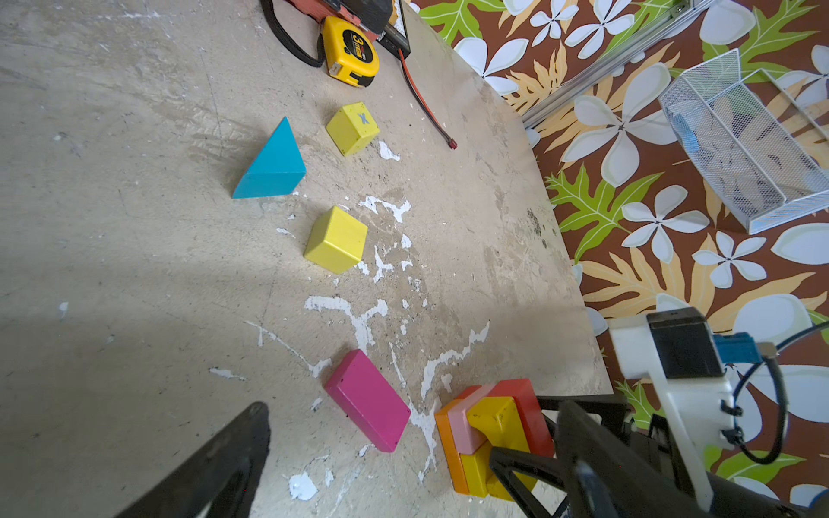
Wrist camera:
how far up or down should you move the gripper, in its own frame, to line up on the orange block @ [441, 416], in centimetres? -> 12.9 down
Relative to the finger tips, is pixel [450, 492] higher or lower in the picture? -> lower
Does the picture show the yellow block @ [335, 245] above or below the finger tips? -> above
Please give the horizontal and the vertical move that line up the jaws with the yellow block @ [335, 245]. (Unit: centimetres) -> 4.9 to the left, 0.7 up
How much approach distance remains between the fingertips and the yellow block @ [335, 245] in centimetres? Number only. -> 11.4
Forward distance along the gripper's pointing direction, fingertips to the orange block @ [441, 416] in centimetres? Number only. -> 9.7
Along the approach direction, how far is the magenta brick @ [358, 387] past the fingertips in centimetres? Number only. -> 7.2
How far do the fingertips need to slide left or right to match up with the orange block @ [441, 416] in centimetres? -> 2.6 to the right
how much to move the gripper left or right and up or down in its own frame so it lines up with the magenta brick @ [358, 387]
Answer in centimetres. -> 3.3 to the left, 6.8 down
